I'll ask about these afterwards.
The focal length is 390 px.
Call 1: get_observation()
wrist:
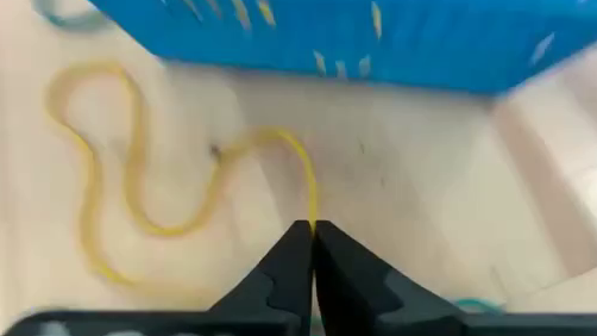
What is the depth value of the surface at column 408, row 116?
138 millimetres
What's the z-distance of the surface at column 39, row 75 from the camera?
151 millimetres
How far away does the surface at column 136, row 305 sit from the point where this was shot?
119 millimetres
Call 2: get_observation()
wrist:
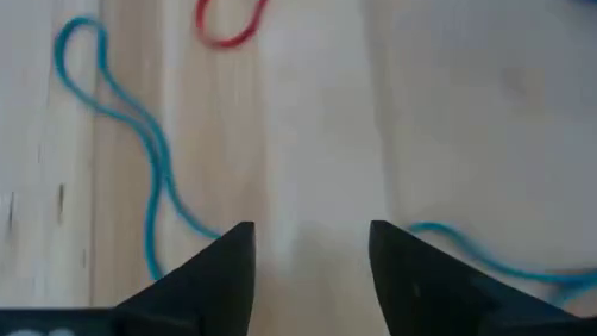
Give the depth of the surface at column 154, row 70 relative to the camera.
166 millimetres
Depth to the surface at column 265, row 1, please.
162 millimetres
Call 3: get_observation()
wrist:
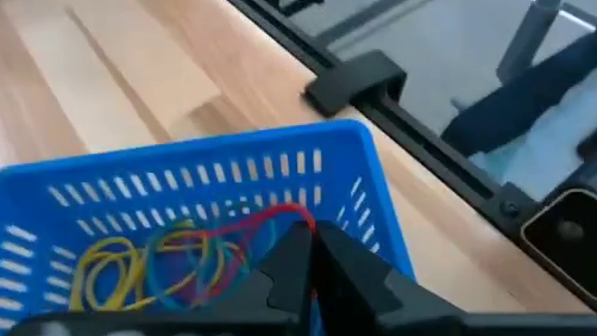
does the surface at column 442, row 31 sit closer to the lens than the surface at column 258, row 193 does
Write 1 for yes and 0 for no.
0
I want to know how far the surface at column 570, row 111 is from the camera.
465 millimetres
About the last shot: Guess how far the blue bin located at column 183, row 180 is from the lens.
164 millimetres
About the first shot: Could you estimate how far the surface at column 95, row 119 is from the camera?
143 millimetres
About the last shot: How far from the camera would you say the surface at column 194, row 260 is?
178 millimetres
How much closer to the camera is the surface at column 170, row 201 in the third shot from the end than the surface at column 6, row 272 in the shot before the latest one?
29 millimetres
